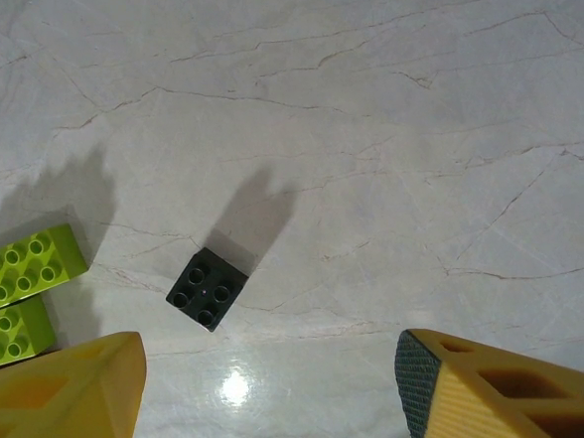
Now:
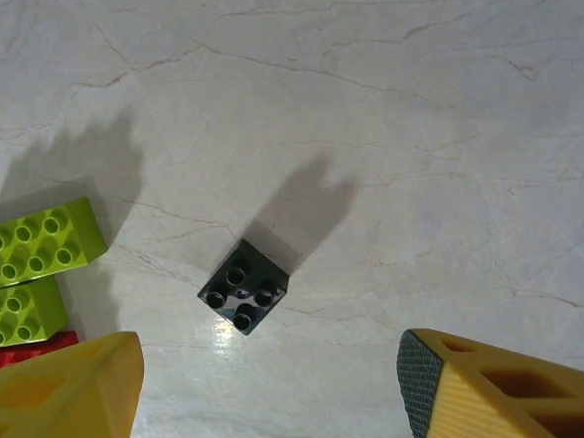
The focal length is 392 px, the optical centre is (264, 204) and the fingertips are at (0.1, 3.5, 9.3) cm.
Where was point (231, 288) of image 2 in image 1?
[194, 288]
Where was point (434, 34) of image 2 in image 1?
[342, 59]
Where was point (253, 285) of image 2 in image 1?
[213, 284]
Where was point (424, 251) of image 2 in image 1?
[363, 242]
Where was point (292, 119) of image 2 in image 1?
[236, 139]
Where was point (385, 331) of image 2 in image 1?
[339, 320]
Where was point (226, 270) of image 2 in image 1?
[188, 272]
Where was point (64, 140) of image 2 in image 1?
[47, 176]
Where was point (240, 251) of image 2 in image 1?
[201, 256]
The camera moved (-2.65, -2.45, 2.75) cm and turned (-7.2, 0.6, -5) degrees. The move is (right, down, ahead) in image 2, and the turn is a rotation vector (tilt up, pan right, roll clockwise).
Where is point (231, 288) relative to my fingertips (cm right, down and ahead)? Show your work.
Same point in image 1: (194, 288)
Lens distortion: small
Without the rotation = (194, 288) rotated by (7.2, -0.6, 5) degrees = (186, 231)
Parallax in y = 231 - 288 = -57 px
Pixels from centre = 231 - 204 = 27 px
Depth = (focal length * move down - pixels from centre * move ahead) / parallax = (392 * (-2.45) - 27 * 2.75) / (-57) = (-960.4 - 74.25) / (-57) = -1034.65 / (-57) = 18.2 cm
Right of the camera = (x - centre x) * depth / focal length = (231 - 264) * 18.2 / 392 = -1.5 cm
Down from the camera = (y - centre y) * depth / focal length = (288 - 204) * 18.2 / 392 = 3.9 cm
Offset = (right, down, depth) - fingertips = (-1.5, 3.9, 18.2) - (0.1, 3.5, 9.3) = (-1.6, 0.4, 8.9) cm
Between the fingers? no
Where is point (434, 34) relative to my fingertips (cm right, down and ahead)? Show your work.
Same point in image 1: (342, 59)
Lens distortion: small
Without the rotation = (342, 59) rotated by (7.2, -0.6, 5) degrees = (357, 8)
Parallax in x = 357 - 434 = -77 px
Pixels from centre = 357 - 264 = 93 px
Depth = (focal length * move right - pixels from centre * move ahead) / parallax = (392 * (-2.65) - 93 * 2.75) / (-77) = (-1038.8 - 255.75) / (-77) = -1294.55 / (-77) = 16.8 cm
Right of the camera ~ 7.4 cm
Down from the camera ~ -7.5 cm
Offset = (right, down, depth) - fingertips = (7.4, -7.5, 16.8) - (0.1, 3.5, 9.3) = (7.3, -11.0, 7.5) cm
Between the fingers? no
